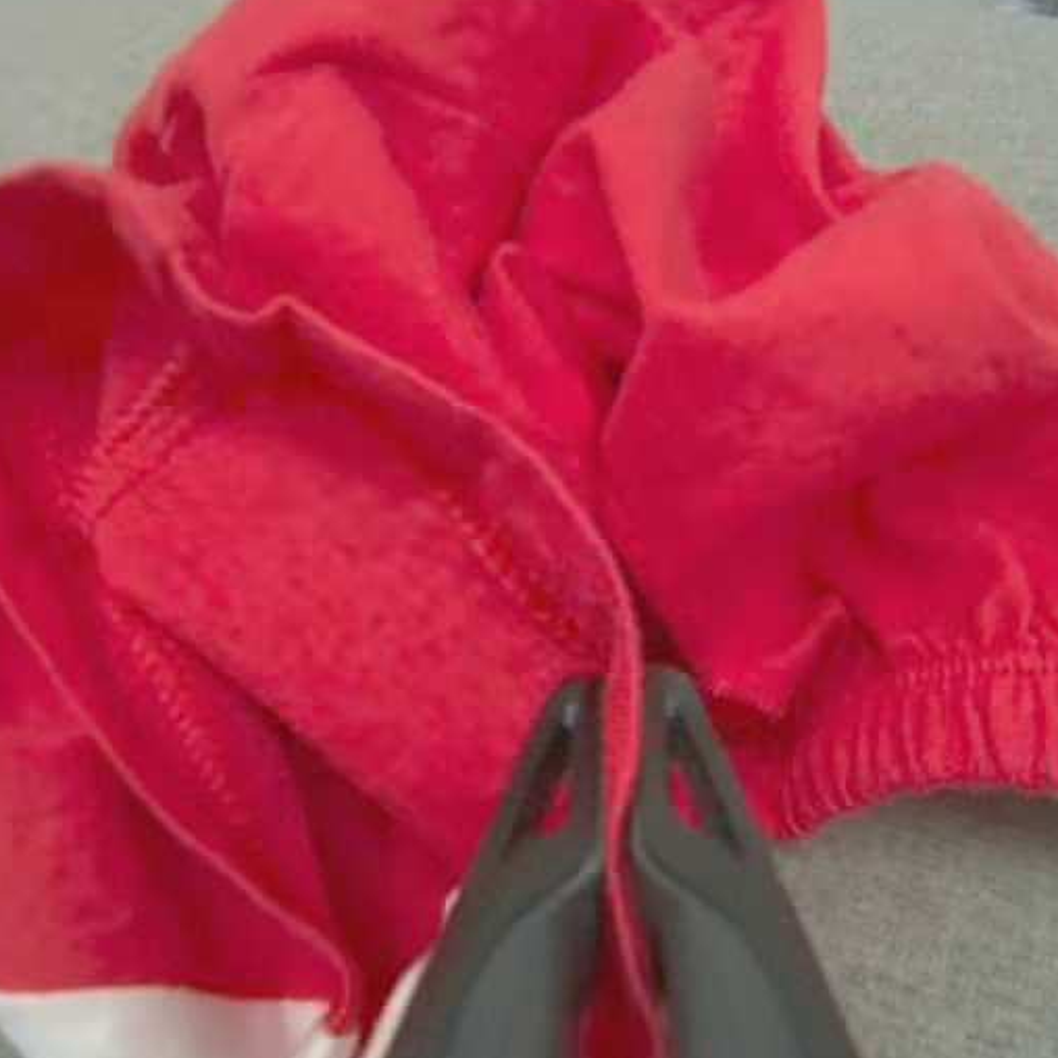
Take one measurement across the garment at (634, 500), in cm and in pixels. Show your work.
True size: about 14.9 cm
Edges: (8, 1037), (992, 194)
Size in pixels = sqrt((992 - 8)^2 + (1037 - 194)^2) = 1296 px
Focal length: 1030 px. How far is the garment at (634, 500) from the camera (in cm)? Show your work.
Distance from the camera = focal length * true size / size in pixels = 1030 * 14.9 / 1296 = 11.8 cm
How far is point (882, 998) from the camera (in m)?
0.14
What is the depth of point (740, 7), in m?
0.16
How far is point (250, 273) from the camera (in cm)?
11.7
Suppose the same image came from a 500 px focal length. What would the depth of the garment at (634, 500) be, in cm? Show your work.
Distance from the camera = focal length * true size / size in pixels = 500 * 14.9 / 1296 = 5.7 cm
